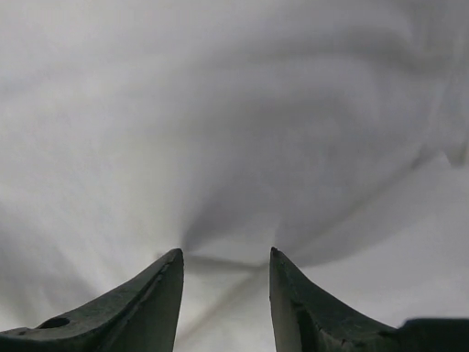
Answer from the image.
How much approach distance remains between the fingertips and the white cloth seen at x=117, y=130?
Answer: 2.4cm
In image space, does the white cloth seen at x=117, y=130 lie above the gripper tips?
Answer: yes
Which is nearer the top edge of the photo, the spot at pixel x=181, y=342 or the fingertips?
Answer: the fingertips
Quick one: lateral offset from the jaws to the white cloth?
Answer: left by 3.8cm
